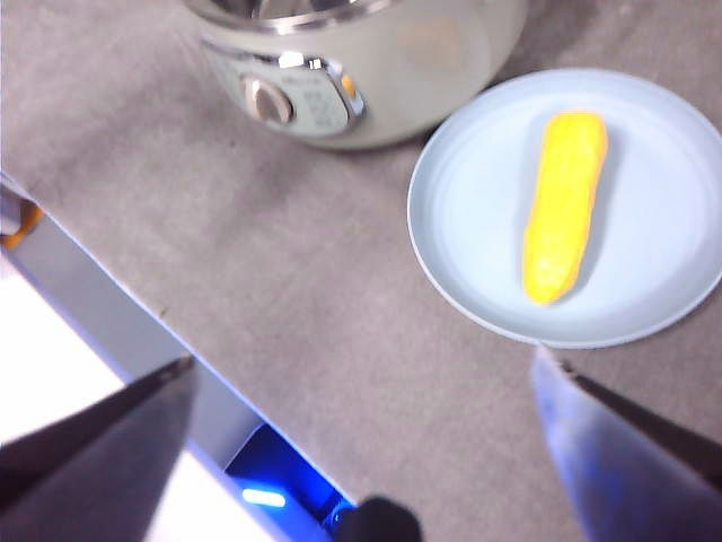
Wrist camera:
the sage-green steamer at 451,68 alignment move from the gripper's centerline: 55 mm right, then 74 mm up.
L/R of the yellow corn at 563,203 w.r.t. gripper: Right.
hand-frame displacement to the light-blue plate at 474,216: 74 mm right, then 23 mm down, then 233 mm forward.
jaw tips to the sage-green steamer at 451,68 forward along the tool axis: 246 mm.
